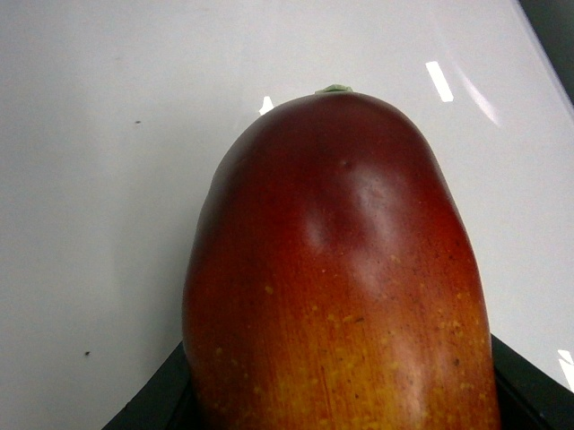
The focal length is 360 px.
[request] The mango near x=341, y=270 or the spot at pixel x=73, y=327: which one is farther away from the camera? Use a full sentence. Write NOT_FOUND for anything that's not in the picture.
[reply] Of the mango near x=341, y=270 and the spot at pixel x=73, y=327, the more remote from the camera is the spot at pixel x=73, y=327.
[request] The spot at pixel x=206, y=343 is how far from the camera? Use a full sentence.
[reply] The spot at pixel x=206, y=343 has a depth from the camera of 6 centimetres.
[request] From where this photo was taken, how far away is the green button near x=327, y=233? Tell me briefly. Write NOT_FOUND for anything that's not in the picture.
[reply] NOT_FOUND
[request] Which one's further back, the spot at pixel x=375, y=228 or the spot at pixel x=113, y=205? Use a full sentence.
[reply] Seen from the camera, of the spot at pixel x=375, y=228 and the spot at pixel x=113, y=205 the further one is the spot at pixel x=113, y=205.
